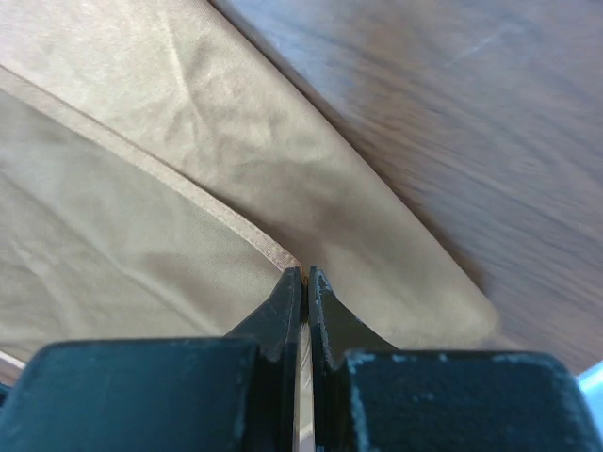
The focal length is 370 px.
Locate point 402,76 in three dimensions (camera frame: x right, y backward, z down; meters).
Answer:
(0.034, -0.133, -0.056)

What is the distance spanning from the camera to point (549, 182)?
0.143 meters

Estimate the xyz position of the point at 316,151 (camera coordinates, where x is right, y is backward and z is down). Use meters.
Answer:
(0.003, -0.149, -0.032)

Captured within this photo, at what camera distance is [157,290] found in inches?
8.21

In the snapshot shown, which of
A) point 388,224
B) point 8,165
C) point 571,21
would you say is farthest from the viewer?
point 8,165

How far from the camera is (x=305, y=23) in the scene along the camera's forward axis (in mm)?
129

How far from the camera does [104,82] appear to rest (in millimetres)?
155

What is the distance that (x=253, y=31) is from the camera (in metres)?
0.133

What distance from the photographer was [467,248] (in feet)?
0.537

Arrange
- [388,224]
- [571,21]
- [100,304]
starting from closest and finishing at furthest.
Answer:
[571,21] → [388,224] → [100,304]

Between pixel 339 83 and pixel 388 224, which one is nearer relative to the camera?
pixel 339 83

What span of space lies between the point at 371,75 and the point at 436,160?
1.63 inches

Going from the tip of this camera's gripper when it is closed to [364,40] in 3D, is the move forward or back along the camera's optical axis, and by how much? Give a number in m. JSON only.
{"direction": "back", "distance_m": 0.021}

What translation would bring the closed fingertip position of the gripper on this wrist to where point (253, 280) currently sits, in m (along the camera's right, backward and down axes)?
(-0.027, -0.043, 0.007)

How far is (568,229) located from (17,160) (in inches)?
10.10

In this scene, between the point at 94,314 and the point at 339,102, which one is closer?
the point at 339,102

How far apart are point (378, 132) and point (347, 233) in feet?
0.157

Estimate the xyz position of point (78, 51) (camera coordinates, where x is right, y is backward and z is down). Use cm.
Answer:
(-9.4, -14.9, -7.4)

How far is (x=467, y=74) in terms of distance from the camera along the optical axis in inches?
5.07

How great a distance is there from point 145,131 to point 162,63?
0.032m

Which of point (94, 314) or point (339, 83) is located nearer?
point (339, 83)

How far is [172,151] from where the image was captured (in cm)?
16.6

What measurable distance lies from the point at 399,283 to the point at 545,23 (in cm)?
11.4

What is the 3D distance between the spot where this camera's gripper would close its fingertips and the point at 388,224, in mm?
43

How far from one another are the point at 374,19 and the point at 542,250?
117 millimetres

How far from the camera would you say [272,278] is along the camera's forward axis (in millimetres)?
189

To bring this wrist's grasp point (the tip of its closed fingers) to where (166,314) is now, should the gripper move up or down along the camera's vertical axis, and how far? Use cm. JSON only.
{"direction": "down", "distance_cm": 3.1}
